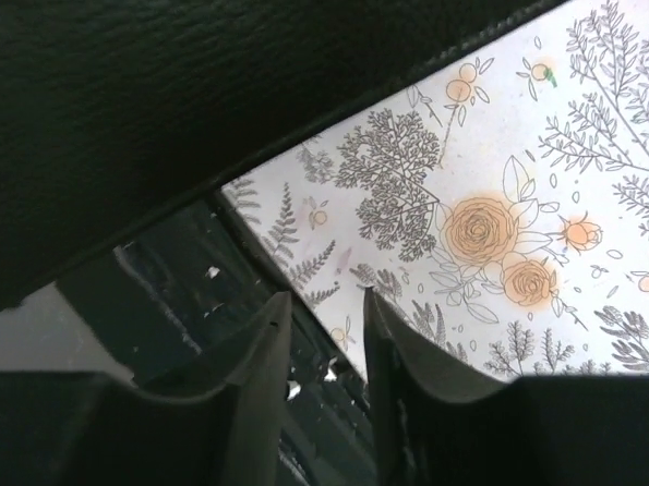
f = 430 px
From where this photo was taken, how far away is the surface at (x=539, y=158)? Give it in inches. Number only. Answer: 9.0
How much distance separates the camera from the surface at (x=14, y=429)? Give it in inches. Number only. Answer: 1.3
What's the front-to-back distance from the surface at (x=554, y=260) to the surface at (x=52, y=333), relative to the camera? Give it in inches. Number only. Answer: 2.0
Compute the depth of the surface at (x=571, y=237) in camera coordinates. Give it in inches. Number only. Answer: 9.3
I want the one farther from the camera, the surface at (x=134, y=301) or the surface at (x=493, y=98). Answer: surface at (x=134, y=301)
Quick check: how far is the surface at (x=52, y=333) from the surface at (x=493, y=98)? Give it in inches. Number only. Answer: 12.3
